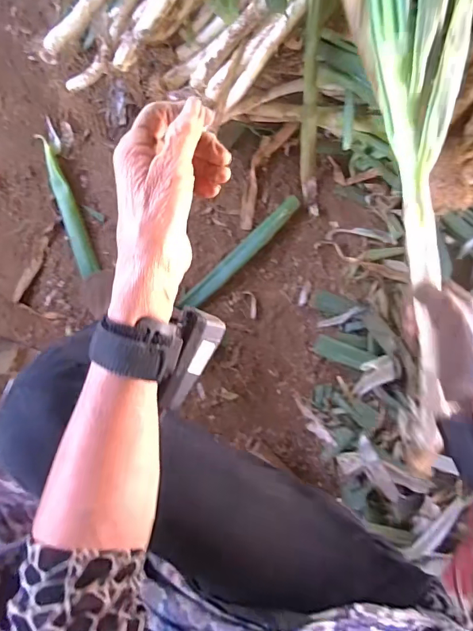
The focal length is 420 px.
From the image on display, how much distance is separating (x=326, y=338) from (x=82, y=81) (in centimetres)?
60.8

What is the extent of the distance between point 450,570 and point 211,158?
2.381 ft

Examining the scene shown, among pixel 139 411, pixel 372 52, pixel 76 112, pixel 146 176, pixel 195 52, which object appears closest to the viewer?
pixel 146 176

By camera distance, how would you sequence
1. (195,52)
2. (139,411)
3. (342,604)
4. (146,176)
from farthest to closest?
(195,52)
(342,604)
(139,411)
(146,176)

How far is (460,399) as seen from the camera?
44.7 cm

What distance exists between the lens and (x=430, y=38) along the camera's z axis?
410 millimetres

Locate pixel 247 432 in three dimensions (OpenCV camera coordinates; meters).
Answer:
(0.019, 0.193, 0.783)

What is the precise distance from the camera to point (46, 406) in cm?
30.9

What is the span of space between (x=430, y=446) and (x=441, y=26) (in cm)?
46.8

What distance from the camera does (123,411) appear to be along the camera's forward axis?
270mm

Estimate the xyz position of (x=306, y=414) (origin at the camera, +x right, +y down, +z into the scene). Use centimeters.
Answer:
(12.3, 16.3, 78.8)

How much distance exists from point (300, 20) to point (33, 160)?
1.655 ft

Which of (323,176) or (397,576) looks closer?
(397,576)

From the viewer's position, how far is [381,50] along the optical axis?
0.42 metres

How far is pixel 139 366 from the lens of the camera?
0.26m

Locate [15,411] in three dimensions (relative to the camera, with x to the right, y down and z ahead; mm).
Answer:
(-155, 63, 306)

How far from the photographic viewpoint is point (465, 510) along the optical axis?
0.72 m

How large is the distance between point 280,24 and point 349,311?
0.49 m

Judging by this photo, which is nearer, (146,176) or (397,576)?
(146,176)

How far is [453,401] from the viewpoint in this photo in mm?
460

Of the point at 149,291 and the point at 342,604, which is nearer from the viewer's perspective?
the point at 149,291

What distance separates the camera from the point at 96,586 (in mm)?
278

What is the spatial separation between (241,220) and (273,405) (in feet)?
1.11
